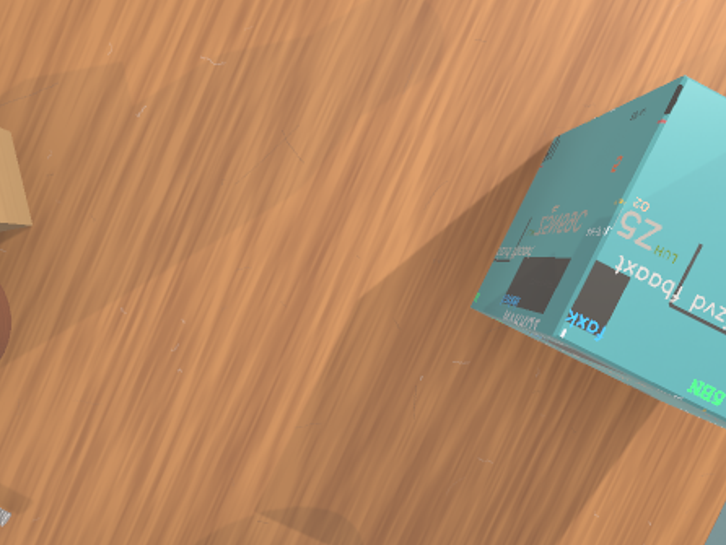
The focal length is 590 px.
For this image, determine the depth of the spot at pixel <212, 378>.
(A) 20.5 cm
(B) 42.1 cm
-> (A)
The spot at pixel <676, 427> and the box at <699, 267>: distance?
(A) 19.7 cm
(B) 10.6 cm
-> (B)
Find how much deeper the spot at pixel <39, 357> is than the box at <699, 267> in this image.
(A) 9.3 cm
(B) 14.2 cm
(C) 6.1 cm
-> (C)
Say the depth of the spot at pixel <62, 383>.
(A) 1.9 cm
(B) 9.2 cm
(C) 4.2 cm
(D) 20.1 cm
-> (D)
How far is the spot at pixel <676, 427> from me, looking through this camera?
(A) 6.3 cm
(B) 22.0 cm
(C) 14.5 cm
(D) 9.6 cm
-> (B)
Compute the depth of the spot at pixel <498, 124> in camera coordinates.
(A) 9.8 cm
(B) 21.1 cm
(C) 4.5 cm
-> (B)
